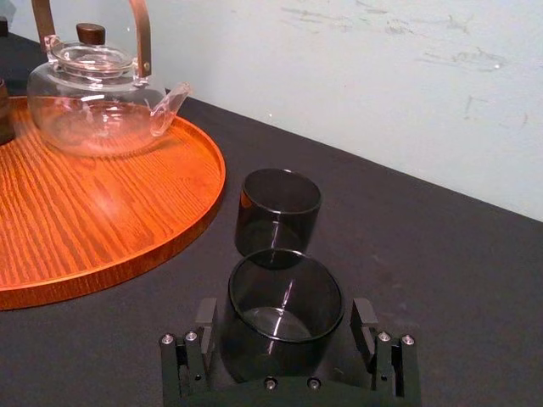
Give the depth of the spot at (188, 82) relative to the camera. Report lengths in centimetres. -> ~56.3 centimetres
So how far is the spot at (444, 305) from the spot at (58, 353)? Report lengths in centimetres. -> ~27.6 centimetres
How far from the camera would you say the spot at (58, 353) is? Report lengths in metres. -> ~0.192 metres
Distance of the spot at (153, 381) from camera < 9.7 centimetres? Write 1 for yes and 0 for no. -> 0
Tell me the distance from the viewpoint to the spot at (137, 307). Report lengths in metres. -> ~0.224 metres
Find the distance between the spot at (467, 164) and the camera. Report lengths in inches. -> ~17.0 inches
